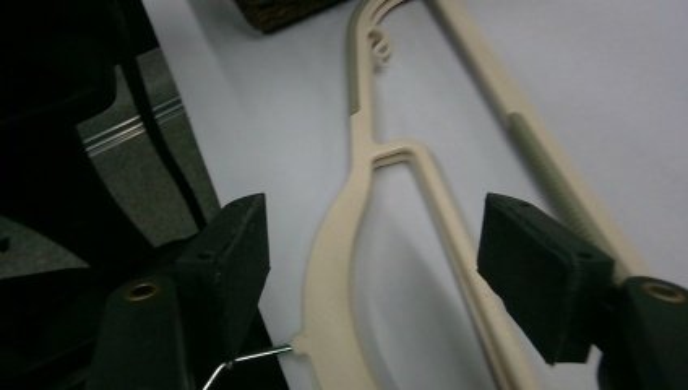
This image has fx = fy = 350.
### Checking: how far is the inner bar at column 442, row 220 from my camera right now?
Roughly 15.4 centimetres from the viewpoint.

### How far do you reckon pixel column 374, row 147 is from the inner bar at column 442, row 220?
It's about 5.0 centimetres.

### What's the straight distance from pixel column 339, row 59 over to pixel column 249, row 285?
My estimate is 17.4 centimetres.

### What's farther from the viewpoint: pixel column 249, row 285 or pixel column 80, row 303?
My answer is pixel column 80, row 303.

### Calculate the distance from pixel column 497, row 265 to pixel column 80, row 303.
The distance is about 28.7 centimetres.

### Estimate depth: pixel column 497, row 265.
It's about 9.1 centimetres away.

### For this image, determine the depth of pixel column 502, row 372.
12.2 centimetres from the camera.

